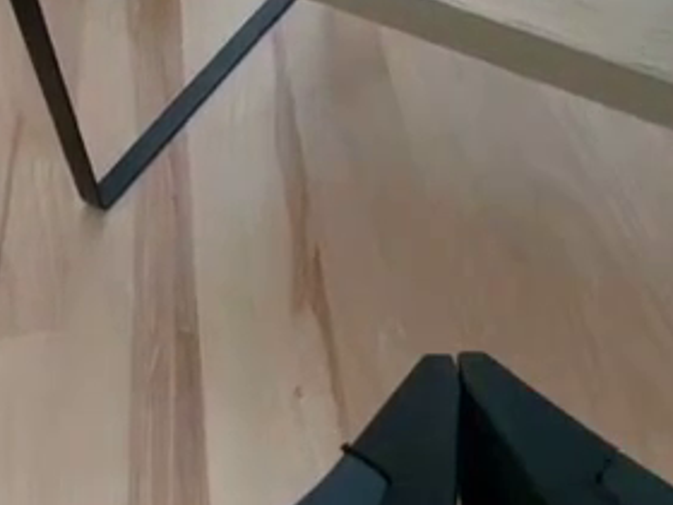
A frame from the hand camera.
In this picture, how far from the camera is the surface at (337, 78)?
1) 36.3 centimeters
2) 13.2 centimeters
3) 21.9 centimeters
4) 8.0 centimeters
1
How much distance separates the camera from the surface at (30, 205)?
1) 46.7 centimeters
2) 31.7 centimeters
2
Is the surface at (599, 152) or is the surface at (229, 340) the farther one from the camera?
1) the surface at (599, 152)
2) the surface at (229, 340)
1
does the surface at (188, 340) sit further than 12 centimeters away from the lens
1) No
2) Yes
2
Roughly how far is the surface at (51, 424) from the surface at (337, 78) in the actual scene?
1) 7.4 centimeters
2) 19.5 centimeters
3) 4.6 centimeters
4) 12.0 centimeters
2
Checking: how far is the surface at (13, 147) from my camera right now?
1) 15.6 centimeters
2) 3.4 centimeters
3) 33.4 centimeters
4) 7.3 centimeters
3
